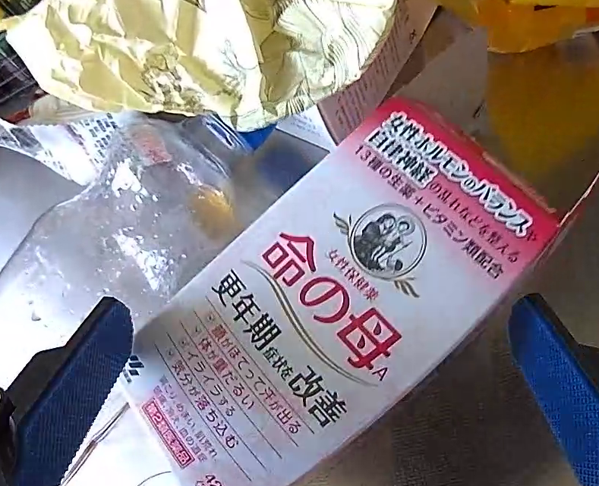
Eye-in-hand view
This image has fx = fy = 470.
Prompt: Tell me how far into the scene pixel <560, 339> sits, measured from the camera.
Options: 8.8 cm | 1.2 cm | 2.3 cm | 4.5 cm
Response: 8.8 cm

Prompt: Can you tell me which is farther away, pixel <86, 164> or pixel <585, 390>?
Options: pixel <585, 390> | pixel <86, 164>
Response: pixel <86, 164>

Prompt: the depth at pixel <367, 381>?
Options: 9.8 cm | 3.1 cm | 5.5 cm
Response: 9.8 cm

